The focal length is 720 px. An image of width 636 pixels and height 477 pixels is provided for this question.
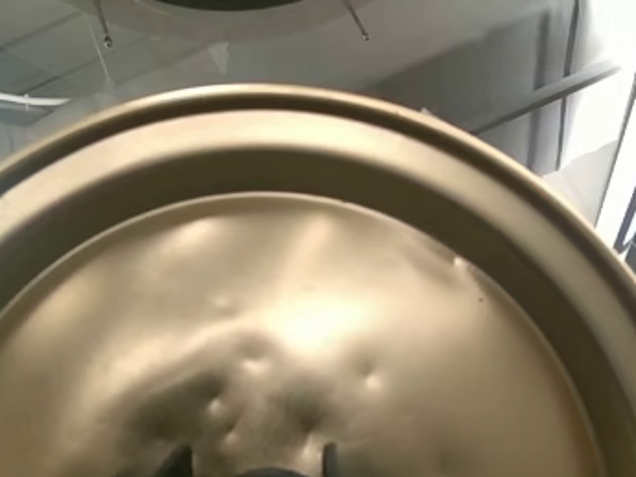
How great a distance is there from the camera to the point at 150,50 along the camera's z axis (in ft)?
6.110

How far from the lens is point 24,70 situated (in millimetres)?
1918

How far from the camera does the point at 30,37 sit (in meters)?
1.851

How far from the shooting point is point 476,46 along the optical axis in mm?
1941

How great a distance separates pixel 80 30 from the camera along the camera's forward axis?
73.91 inches

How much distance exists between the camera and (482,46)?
194.5 cm

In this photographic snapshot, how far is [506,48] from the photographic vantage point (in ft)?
6.461

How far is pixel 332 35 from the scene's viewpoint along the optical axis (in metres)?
1.809

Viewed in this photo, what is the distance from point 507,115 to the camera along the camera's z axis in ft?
7.042
